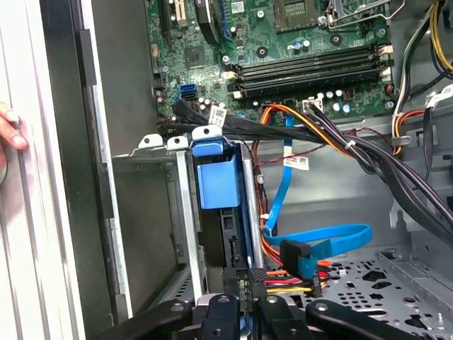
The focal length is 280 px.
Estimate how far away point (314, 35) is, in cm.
28.7
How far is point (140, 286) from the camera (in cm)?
21.1
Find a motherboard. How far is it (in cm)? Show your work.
Location: (236, 56)
Edges: (152, 60), (391, 60)
Size in pixels = 391 - 152 = 239 px
Real size ≈ 24.3 cm
Depth = focal length * real size / size in pixels = 280 * 24.3 / 239 = 28.5 cm
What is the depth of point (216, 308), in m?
0.103
